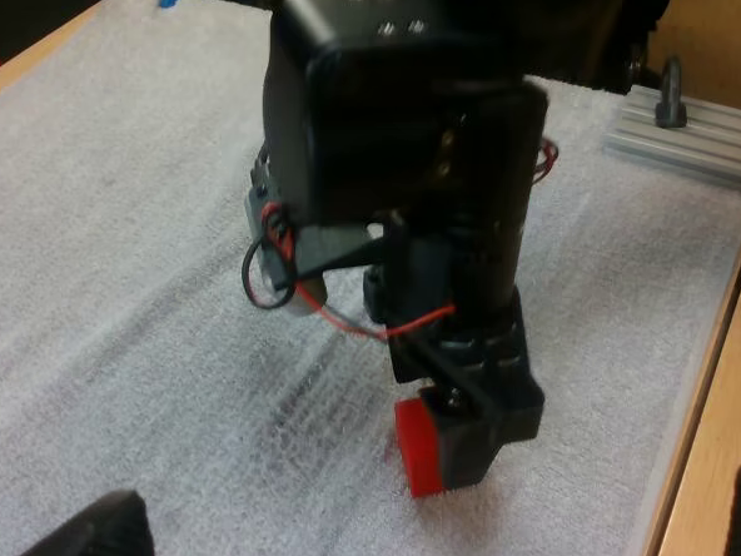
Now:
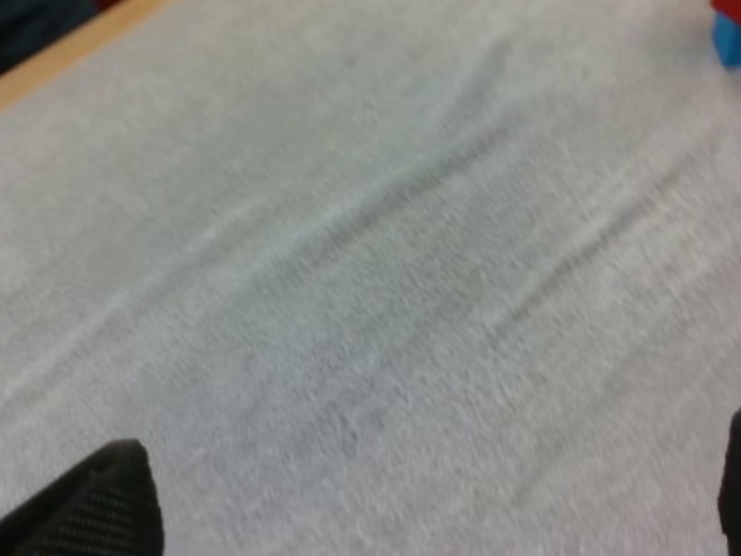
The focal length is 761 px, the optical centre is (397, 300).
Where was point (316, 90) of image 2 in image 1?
[74, 214]
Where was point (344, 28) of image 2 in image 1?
[98, 152]
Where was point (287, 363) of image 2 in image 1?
[69, 488]
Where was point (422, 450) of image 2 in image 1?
[221, 542]
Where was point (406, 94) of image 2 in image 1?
[166, 205]
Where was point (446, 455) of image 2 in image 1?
[246, 541]
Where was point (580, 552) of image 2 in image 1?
out of view
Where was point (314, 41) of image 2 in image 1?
[68, 169]
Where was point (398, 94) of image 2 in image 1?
[159, 206]
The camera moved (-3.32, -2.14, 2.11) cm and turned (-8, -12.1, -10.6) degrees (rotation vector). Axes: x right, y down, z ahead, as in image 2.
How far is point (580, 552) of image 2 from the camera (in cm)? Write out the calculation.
In image 1: out of view, so can't triangulate
Depth ≈ 35.4 cm
